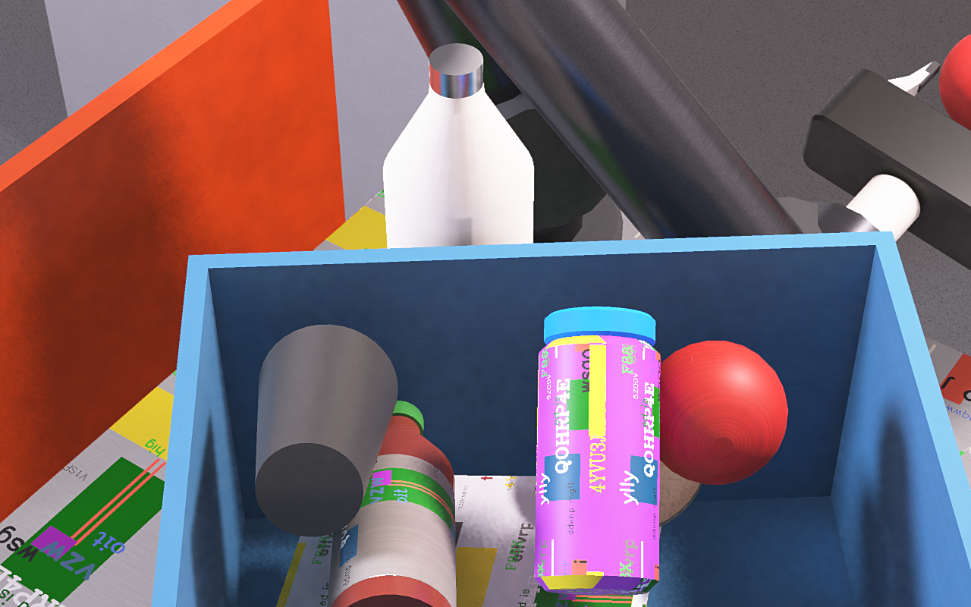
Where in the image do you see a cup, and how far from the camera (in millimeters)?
[320, 426], 934 millimeters

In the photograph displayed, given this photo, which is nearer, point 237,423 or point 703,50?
point 237,423

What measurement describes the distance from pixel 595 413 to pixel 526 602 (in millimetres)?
131

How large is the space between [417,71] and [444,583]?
1366mm

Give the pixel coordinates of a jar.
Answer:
[598, 453]

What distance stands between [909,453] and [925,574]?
0.066 metres

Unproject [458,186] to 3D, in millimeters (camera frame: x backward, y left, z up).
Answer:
(-1059, 15, 66)

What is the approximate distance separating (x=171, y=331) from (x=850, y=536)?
0.608 meters

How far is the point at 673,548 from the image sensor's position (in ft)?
3.881

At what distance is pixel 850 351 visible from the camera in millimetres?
1122

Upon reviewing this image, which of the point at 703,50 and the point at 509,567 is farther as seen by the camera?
the point at 703,50

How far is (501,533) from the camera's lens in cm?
105.7

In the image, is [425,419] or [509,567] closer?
[509,567]

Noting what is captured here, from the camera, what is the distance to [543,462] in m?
0.963

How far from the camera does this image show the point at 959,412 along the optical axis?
4.166 feet

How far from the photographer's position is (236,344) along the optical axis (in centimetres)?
109.6

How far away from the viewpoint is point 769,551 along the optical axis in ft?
3.873

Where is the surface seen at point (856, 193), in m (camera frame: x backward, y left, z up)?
(-1.336, -0.264, 0.078)

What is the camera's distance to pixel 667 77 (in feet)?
3.837
